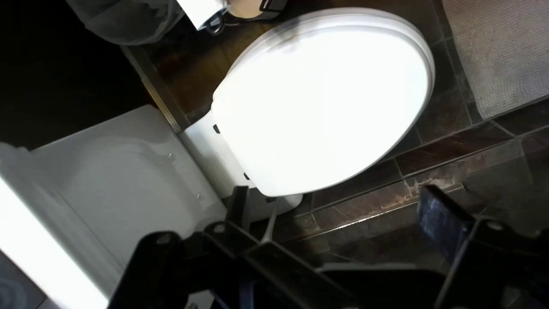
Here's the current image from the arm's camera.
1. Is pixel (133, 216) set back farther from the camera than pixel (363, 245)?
no
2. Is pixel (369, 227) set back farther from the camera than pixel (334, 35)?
yes
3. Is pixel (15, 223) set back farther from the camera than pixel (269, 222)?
no
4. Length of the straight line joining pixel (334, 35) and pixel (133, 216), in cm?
~48.8 centimetres
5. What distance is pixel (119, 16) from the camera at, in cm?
~84.3 centimetres
